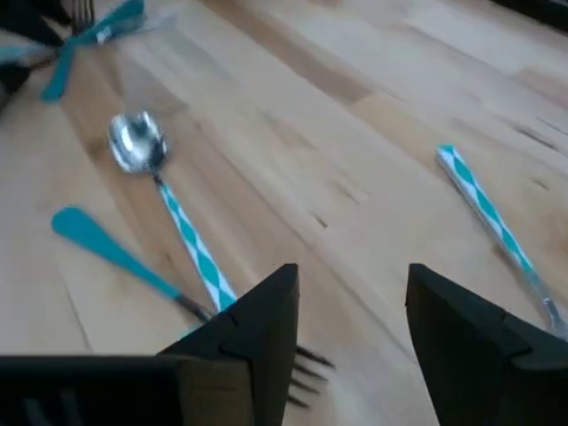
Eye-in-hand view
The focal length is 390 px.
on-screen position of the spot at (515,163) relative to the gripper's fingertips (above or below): above
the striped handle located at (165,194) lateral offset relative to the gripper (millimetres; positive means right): -110
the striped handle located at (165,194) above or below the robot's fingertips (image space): above
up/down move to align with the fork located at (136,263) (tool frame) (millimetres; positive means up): -47
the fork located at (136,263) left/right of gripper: left
